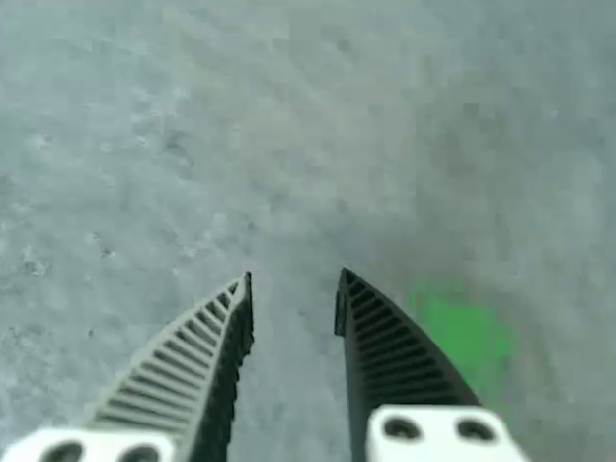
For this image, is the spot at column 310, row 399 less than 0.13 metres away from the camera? no
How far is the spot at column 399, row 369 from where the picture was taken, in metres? about 0.093 metres
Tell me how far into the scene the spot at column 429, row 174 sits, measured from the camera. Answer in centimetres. about 19.9 centimetres
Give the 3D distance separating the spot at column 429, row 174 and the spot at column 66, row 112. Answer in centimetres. about 15.9 centimetres
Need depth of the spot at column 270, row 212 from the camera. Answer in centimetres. about 19.2 centimetres
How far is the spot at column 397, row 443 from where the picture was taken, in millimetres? about 70 millimetres
